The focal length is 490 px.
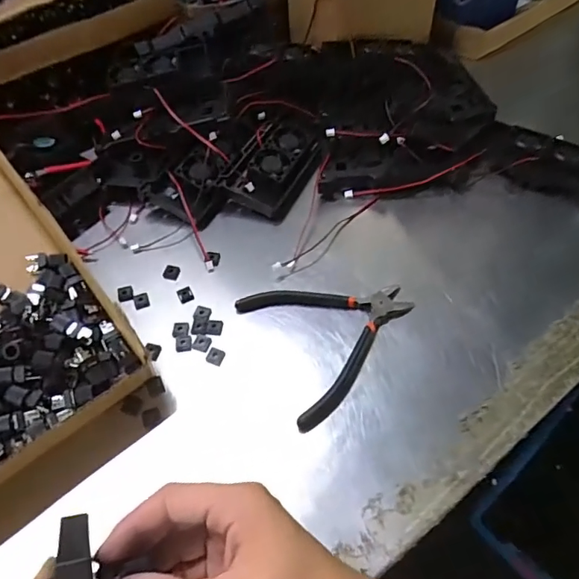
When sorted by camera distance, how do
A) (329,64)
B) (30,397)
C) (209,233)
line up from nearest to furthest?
(30,397) → (209,233) → (329,64)

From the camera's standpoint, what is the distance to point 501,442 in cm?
36.5

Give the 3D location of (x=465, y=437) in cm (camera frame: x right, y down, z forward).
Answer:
(13.2, 11.1, 36.9)

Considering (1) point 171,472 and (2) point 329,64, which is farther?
(2) point 329,64

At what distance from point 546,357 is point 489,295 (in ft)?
0.238

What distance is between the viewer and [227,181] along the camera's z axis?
1.670 feet

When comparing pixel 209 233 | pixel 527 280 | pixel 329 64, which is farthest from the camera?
pixel 329 64

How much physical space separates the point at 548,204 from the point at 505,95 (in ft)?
2.627

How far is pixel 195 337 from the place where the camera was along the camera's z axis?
16.84 inches

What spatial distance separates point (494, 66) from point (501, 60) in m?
0.021

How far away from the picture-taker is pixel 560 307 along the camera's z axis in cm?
42.7

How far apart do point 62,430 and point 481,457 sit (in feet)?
1.009

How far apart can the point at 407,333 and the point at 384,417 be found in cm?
7.9

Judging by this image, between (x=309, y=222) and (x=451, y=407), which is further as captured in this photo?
(x=309, y=222)

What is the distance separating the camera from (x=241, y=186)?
50.9 centimetres

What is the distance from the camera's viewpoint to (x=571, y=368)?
15.60 inches

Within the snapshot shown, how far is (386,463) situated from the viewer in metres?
0.361

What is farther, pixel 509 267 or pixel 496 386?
pixel 509 267

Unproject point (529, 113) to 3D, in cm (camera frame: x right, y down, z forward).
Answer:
(54.3, -39.8, 111.3)

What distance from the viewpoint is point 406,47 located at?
59.5cm

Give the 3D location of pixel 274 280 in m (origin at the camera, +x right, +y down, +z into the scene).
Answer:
(-0.014, -0.009, 0.462)

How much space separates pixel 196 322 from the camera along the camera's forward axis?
43.6 cm

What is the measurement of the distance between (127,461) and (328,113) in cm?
40.9
